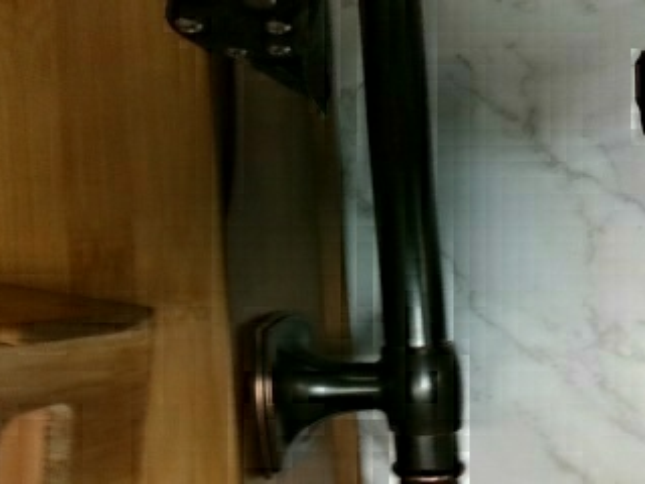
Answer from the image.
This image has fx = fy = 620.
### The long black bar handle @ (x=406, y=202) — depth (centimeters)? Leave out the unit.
20

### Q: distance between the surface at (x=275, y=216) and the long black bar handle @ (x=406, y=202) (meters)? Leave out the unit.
0.05

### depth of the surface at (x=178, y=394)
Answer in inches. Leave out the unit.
7

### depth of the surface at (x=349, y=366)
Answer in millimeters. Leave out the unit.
211

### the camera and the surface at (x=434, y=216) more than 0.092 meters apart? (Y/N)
Y.

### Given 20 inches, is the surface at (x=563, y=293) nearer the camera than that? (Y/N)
Y.

